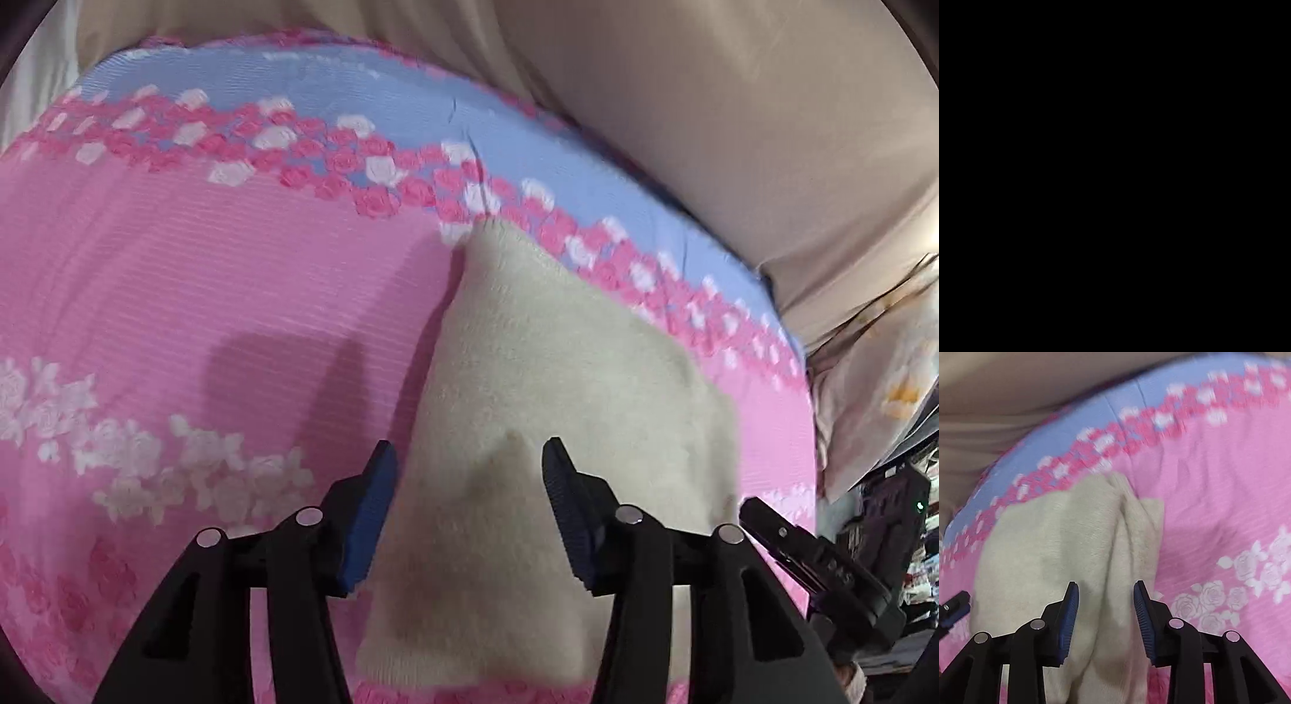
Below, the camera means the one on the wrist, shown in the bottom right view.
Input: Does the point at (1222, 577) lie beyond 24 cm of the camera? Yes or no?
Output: No.
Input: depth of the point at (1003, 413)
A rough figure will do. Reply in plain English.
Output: Along the camera's viewing axis, the point at (1003, 413) is 38 cm out.
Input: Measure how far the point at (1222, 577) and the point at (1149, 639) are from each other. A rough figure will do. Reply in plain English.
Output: The actual distance between the point at (1222, 577) and the point at (1149, 639) is close to 11 cm.
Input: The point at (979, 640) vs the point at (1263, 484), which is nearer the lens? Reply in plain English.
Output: Of the point at (979, 640) and the point at (1263, 484), nearest the camera position is the point at (979, 640).
